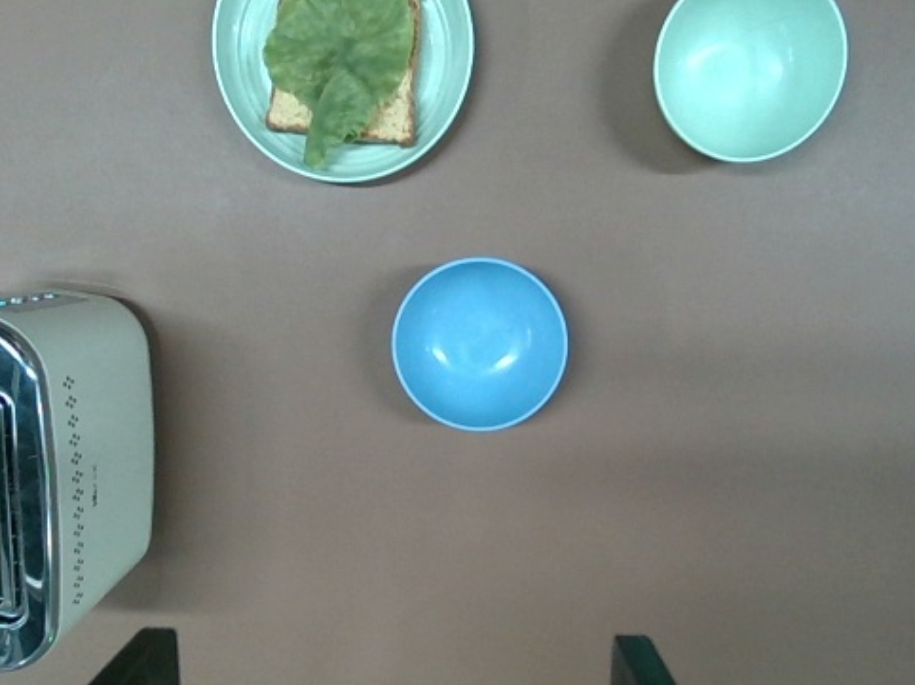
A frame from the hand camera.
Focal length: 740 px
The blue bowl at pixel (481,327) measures 0.137 m across.
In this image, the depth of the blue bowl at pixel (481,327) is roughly 0.611 m.
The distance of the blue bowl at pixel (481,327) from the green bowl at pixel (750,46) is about 0.295 m.
